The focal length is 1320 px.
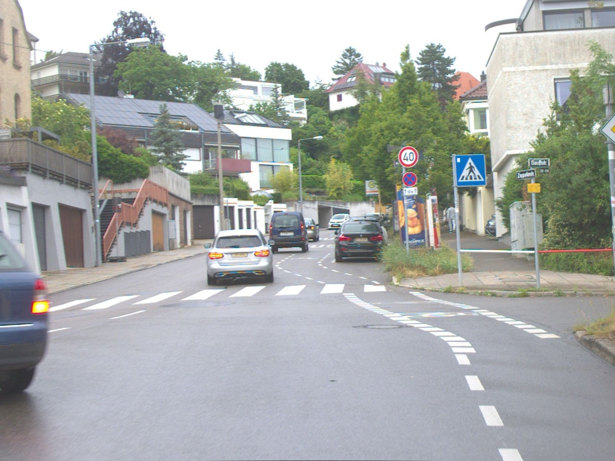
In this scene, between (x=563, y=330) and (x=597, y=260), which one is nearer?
(x=563, y=330)

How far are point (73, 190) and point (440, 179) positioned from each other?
14.9 m

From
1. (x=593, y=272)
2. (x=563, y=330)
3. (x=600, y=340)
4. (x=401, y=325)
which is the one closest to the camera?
(x=600, y=340)

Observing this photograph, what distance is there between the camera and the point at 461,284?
3066 cm

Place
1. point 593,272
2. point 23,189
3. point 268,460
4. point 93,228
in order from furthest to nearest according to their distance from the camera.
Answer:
point 93,228, point 23,189, point 593,272, point 268,460

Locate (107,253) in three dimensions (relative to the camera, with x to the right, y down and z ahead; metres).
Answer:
(-7.76, 0.90, 51.23)

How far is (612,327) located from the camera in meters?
16.8

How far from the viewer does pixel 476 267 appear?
35.4 meters

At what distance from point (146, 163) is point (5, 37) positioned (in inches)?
560

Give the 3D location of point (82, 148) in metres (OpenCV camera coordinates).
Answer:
(-8.50, -3.08, 49.64)

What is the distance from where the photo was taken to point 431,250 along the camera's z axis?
4035cm

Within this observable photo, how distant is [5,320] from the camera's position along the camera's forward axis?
9.66 m

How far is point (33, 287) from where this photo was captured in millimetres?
9792

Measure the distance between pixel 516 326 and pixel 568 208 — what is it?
55.3 ft

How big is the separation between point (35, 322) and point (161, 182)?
54.8 meters

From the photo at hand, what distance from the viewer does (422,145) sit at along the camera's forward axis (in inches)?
1570

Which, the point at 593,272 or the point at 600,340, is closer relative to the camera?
the point at 600,340

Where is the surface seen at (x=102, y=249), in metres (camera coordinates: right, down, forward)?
(-7.98, 0.73, 51.29)

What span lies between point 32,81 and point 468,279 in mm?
33462

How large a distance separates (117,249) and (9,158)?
1074 centimetres

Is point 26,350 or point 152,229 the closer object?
point 26,350

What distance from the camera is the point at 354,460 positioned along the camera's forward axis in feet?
27.0

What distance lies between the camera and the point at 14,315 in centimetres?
966
